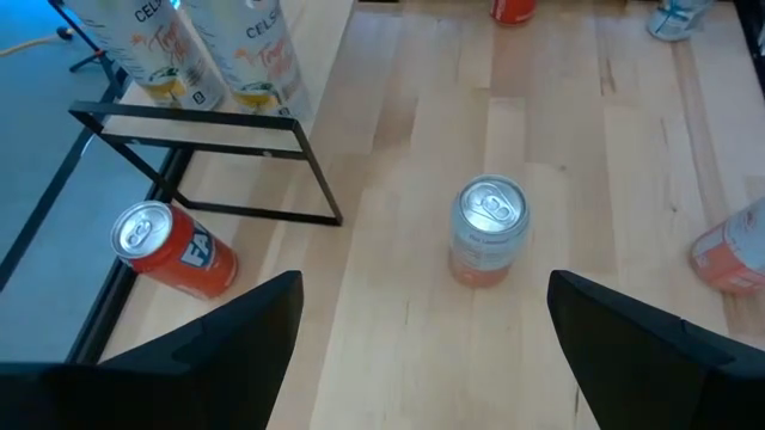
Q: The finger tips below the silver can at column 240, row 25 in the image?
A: yes
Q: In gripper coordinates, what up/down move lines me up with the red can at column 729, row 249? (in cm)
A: down: 8.5 centimetres
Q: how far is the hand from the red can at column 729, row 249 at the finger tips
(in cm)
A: 37.4 centimetres
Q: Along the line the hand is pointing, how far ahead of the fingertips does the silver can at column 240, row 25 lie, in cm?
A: 16.4 centimetres
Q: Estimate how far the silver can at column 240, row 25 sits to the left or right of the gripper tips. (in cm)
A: left: 10.0 centimetres
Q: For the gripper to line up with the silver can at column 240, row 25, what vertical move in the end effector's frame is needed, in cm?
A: up: 8.7 centimetres
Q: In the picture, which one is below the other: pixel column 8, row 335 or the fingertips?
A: pixel column 8, row 335
